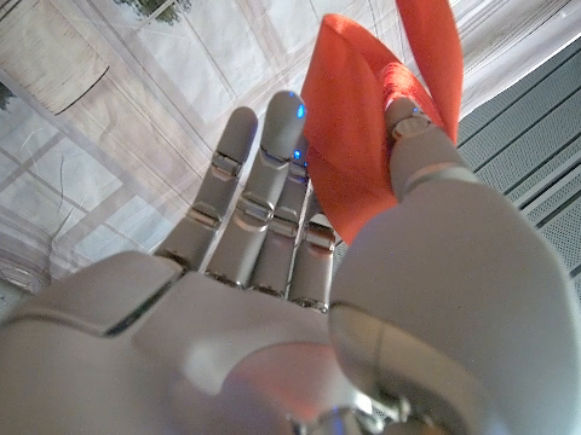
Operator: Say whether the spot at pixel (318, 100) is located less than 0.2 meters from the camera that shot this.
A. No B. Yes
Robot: B. Yes
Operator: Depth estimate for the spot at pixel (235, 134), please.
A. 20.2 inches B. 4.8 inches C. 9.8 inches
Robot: B. 4.8 inches
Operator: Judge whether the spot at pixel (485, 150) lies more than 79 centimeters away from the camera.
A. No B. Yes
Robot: B. Yes
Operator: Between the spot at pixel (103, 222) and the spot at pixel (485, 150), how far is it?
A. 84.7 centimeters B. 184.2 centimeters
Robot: B. 184.2 centimeters
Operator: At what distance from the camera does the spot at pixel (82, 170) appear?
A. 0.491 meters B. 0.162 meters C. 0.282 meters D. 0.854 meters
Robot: A. 0.491 meters
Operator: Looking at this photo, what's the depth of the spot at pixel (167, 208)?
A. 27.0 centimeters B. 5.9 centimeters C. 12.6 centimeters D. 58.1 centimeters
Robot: D. 58.1 centimeters
